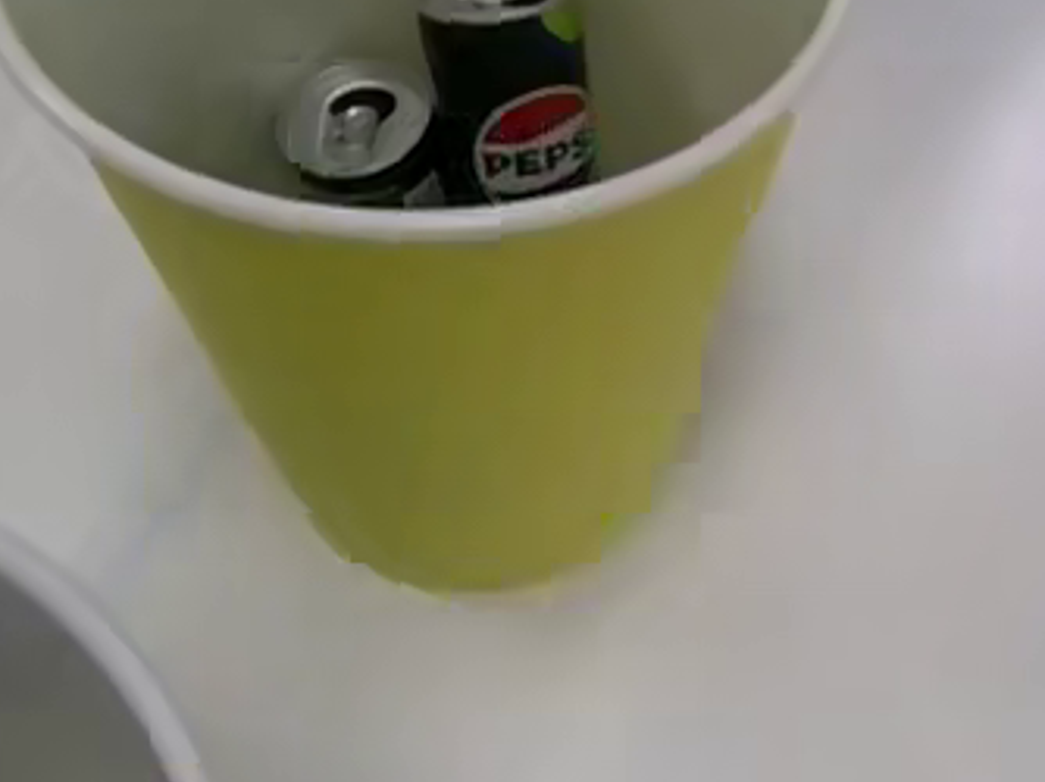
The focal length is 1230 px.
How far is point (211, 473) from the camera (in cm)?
47.3
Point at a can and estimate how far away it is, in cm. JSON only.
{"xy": [508, 57], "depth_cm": 36.0}
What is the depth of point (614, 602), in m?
0.456
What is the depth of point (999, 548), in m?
0.476
